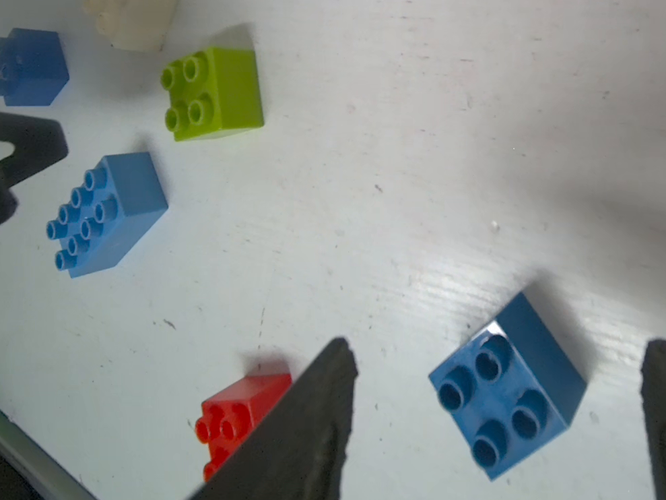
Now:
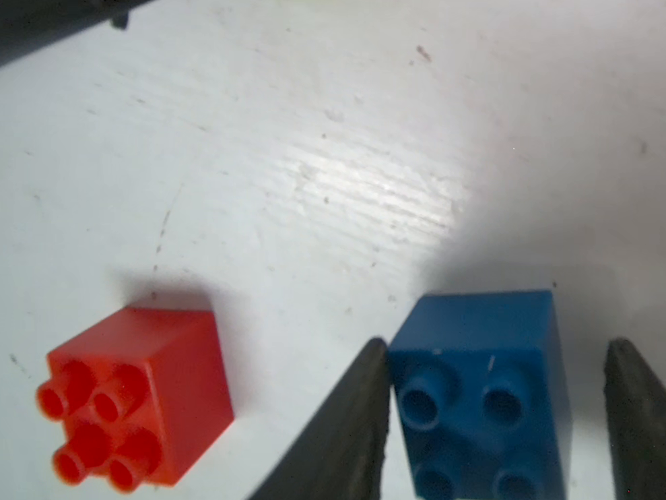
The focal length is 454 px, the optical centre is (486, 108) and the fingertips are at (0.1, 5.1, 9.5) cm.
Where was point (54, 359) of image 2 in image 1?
[204, 405]
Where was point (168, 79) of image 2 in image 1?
[260, 225]
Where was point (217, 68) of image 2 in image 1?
[282, 214]
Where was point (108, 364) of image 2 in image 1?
[229, 405]
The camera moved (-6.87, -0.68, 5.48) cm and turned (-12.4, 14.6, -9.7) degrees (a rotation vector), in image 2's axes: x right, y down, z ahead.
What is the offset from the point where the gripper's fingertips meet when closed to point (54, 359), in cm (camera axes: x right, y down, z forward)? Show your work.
In image 1: (204, 405)
Lens distortion: small, but non-square pixels can throw off triangulation
Depth ≈ 10.9 cm
Right of the camera ≈ -10.4 cm
Down from the camera ≈ 5.6 cm
From the fingertips = (right, down, depth) - fingertips = (-10.4, 5.6, 10.9) - (0.1, 5.1, 9.5) = (-10.5, 0.5, 1.4) cm
Is that point where the fingertips would close? no
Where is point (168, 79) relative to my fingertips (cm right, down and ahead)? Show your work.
In image 1: (260, 225)
Lens distortion: small
With the camera's turn undone = (260, 225) rotated by (12.4, -14.6, 9.7) degrees = (88, 80)
Parallax in x = 88 - 168 = -80 px
Pixels from centre = 88 - 486 = -398 px
Depth = (focal length * move right - pixels from centre * move ahead) / parallax = (454 * (-6.87) - (-398) * 5.48) / (-80) = (-3118.98 - (-2181.04)) / (-80) = -937.94 / (-80) = 11.7 cm
Right of the camera = (x - centre x) * depth / focal length = (168 - 486) * 11.7 / 454 = -8.2 cm
Down from the camera = (y - centre y) * depth / focal length = (79 - 108) * 11.7 / 454 = -0.7 cm
From the fingertips = (right, down, depth) - fingertips = (-8.2, -0.7, 11.7) - (0.1, 5.1, 9.5) = (-8.3, -5.8, 2.2) cm
Is that point where the fingertips would close? no
